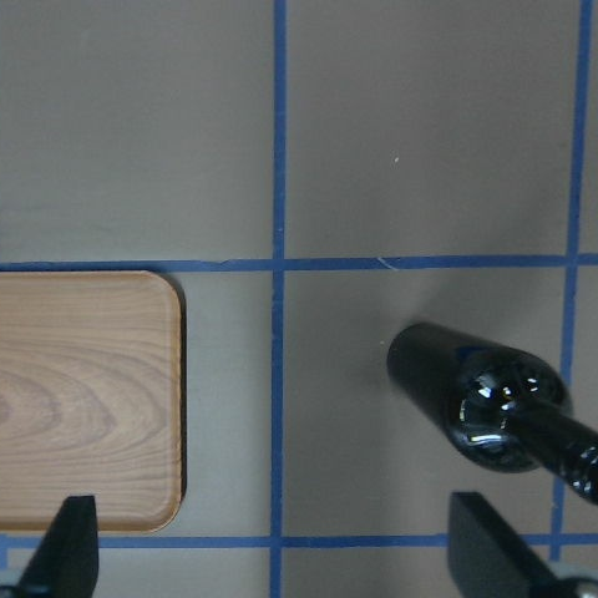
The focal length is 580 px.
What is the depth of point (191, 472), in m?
0.47
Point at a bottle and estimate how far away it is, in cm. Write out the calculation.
Position in the image: (492, 398)
Edges: (490, 469), (528, 354)
Apparent span = √((528 − 490)² + (469 − 354)²) = 121 px
True span ≈ 6.8 cm
Depth = focal length × true span / apparent span = 580 × 6.8 / 121 = 32.6 cm
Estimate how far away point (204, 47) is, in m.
0.44
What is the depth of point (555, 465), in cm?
26.9
